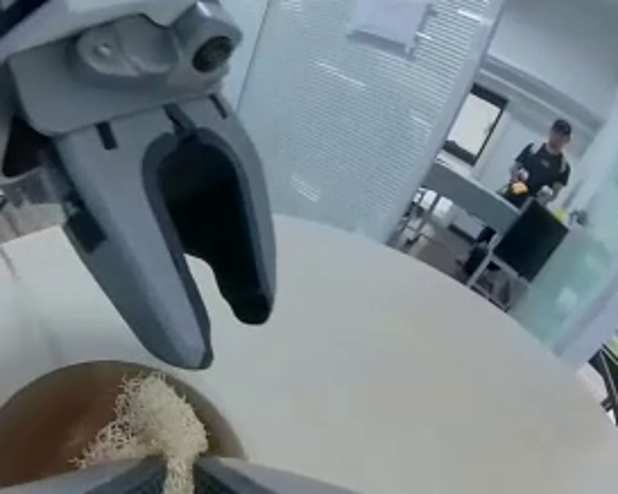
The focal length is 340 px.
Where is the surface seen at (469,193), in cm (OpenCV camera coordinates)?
(124.8, -41.2, 271.9)

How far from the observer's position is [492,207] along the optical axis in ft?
8.827

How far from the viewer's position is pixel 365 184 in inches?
65.27

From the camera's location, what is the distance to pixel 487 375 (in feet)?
1.336

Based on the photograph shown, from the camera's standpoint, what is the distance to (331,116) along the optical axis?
5.405 ft

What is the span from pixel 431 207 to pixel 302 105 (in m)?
2.365

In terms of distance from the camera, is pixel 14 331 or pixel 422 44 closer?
pixel 14 331

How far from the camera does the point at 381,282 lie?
484mm

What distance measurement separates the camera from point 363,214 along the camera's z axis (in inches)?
66.67

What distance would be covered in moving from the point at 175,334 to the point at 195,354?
0.012m

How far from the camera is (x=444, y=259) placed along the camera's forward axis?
11.010 feet

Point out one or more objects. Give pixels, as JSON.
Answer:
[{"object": "bowl", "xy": [35, 424]}, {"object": "scrubber", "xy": [157, 443]}]

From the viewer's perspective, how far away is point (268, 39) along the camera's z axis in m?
1.675

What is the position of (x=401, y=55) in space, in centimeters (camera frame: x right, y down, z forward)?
(43.0, -80.3, 143.9)

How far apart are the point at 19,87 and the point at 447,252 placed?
375.3 centimetres

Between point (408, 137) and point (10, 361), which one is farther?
point (408, 137)

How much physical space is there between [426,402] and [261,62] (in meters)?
1.831

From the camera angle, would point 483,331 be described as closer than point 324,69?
Yes
